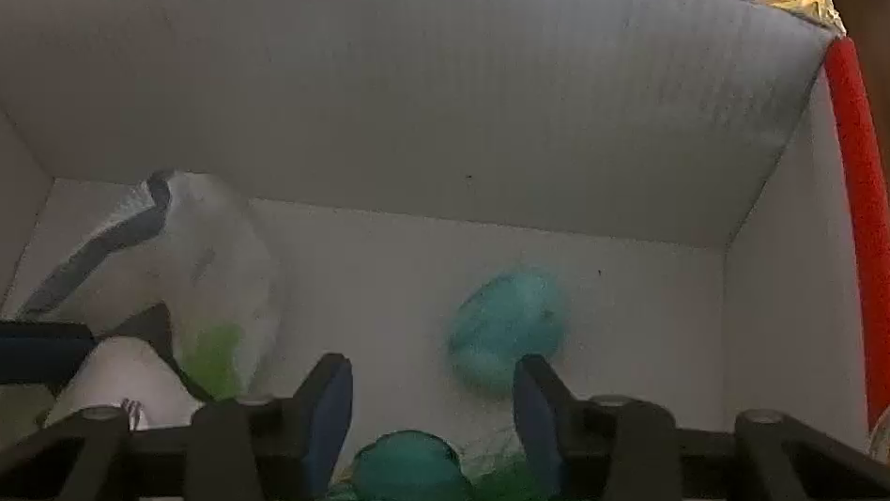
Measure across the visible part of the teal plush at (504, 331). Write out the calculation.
Physical span ≈ 4.3 cm
Edge pixels: (455, 374), (558, 284)
Span in the image = sqrt((558 - 455)^2 + (374 - 284)^2) = 137 px
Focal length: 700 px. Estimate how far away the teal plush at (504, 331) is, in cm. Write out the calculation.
Distance from the camera = focal length * physical span / span in the image = 700 * 4.3 / 137 = 22.0 cm
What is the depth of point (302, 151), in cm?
23.4
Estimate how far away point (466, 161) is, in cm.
22.6
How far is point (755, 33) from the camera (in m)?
0.16
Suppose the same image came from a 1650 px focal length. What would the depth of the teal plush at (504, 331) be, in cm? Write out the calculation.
Distance from the camera = focal length * physical span / span in the image = 1650 * 4.3 / 137 = 51.8 cm
